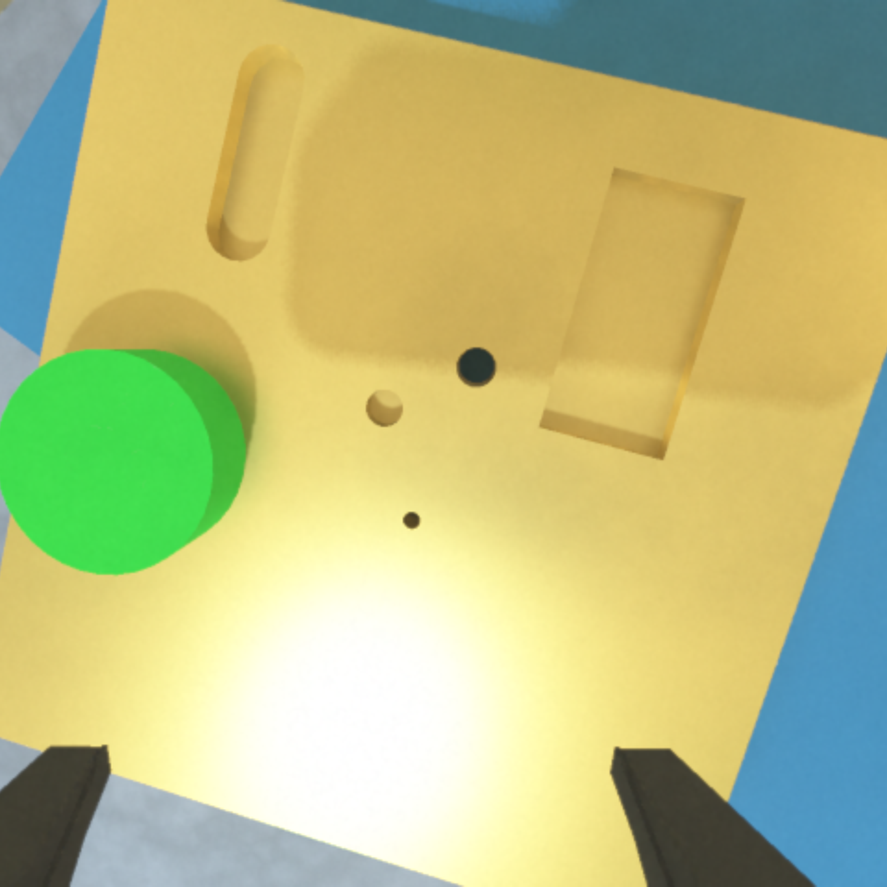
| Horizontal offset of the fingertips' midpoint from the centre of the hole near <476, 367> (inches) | 2 |
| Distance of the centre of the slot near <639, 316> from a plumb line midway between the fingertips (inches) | 3 |
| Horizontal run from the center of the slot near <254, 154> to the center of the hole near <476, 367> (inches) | 3 |
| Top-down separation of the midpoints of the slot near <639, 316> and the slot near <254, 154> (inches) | 4 |
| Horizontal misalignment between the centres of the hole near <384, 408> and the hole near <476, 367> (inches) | 1 |
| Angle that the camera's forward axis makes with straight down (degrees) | 7 |
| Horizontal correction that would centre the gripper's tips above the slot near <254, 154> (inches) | 5 |
